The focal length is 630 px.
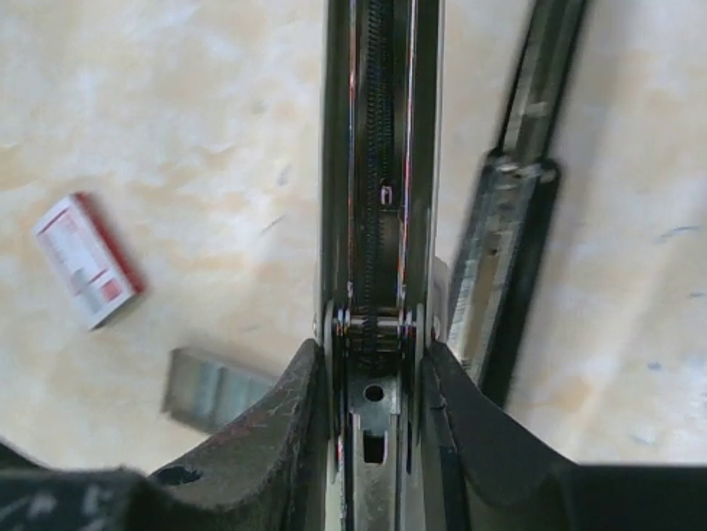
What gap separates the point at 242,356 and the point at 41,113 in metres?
0.189

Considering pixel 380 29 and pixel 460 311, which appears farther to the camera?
pixel 460 311

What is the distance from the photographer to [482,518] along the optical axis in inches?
2.17

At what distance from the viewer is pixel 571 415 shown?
27.8 centimetres

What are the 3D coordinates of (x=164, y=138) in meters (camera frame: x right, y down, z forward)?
(-0.102, -0.069, 0.348)

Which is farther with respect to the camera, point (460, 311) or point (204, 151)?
point (204, 151)

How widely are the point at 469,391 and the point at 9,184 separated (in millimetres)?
374

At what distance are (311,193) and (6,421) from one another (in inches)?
10.22

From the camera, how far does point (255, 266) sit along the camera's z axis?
33.3cm

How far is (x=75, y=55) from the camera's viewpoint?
365mm

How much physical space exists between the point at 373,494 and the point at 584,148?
0.609ft

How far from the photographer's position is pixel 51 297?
389mm

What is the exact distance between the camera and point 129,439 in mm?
376

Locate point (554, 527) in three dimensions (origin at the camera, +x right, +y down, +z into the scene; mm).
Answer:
(13, 17, 40)

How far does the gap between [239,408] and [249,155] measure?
13.4 centimetres

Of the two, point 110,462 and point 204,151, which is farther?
point 110,462

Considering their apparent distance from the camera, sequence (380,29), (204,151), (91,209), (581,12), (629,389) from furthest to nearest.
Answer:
(91,209) → (204,151) → (629,389) → (581,12) → (380,29)

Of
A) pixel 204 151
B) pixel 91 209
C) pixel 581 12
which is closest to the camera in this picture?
pixel 581 12

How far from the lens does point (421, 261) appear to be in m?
0.132

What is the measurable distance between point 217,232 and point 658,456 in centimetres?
24.2

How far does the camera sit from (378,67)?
0.398 ft

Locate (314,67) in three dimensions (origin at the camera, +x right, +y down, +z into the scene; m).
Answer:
(-0.019, -0.098, 0.311)

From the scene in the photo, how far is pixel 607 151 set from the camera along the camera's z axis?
10.32 inches
